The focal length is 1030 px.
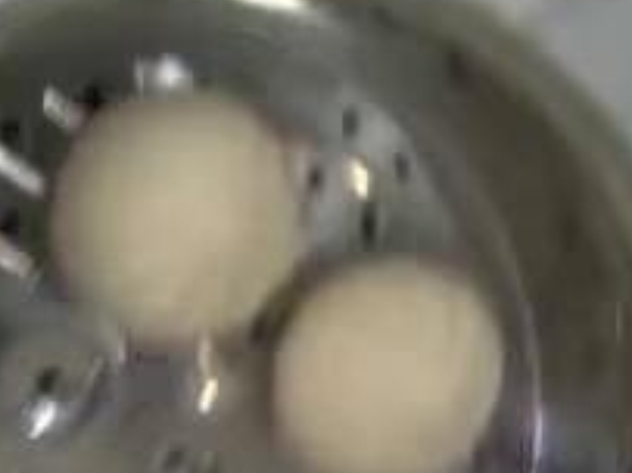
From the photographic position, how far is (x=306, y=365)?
324 mm

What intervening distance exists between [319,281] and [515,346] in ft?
0.268

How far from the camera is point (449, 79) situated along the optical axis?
31.8 centimetres

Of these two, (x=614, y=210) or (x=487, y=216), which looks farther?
(x=487, y=216)

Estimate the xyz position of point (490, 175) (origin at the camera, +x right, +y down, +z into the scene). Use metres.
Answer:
(0.053, -0.018, 0.345)

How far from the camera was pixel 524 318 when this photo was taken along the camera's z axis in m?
0.374

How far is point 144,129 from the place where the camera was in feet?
0.949

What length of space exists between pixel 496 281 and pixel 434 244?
0.025 meters

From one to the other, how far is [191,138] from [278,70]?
6.0 centimetres

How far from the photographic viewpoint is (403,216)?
365 mm

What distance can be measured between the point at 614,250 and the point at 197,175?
13.0 centimetres

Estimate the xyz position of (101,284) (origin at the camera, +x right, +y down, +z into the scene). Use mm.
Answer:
(-61, 13, 287)

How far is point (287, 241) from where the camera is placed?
299 mm

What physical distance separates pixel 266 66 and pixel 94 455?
0.442ft

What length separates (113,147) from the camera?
28.9 centimetres

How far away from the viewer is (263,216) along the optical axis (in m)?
0.288

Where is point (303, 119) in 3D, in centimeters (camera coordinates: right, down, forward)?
(-0.6, -3.7, 34.4)

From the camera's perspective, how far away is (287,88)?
0.338 metres

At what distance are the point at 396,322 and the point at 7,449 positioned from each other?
12.7 centimetres
